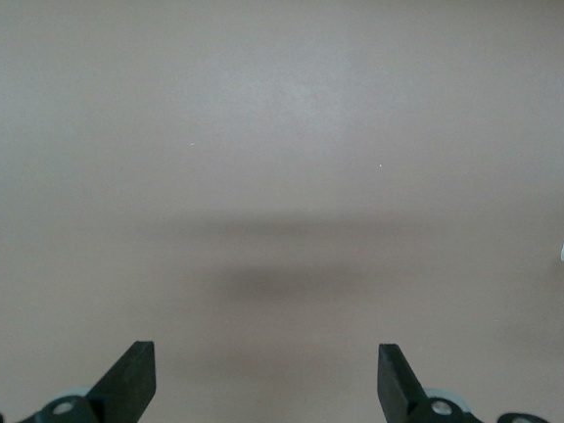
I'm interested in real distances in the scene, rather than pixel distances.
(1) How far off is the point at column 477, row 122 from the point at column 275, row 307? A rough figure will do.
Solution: 0.40m
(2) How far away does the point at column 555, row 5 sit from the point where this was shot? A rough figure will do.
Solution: 0.50m
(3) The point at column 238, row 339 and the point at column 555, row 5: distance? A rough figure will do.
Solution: 0.66m
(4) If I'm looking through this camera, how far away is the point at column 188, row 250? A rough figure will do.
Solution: 0.58m
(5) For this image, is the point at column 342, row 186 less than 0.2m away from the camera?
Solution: no
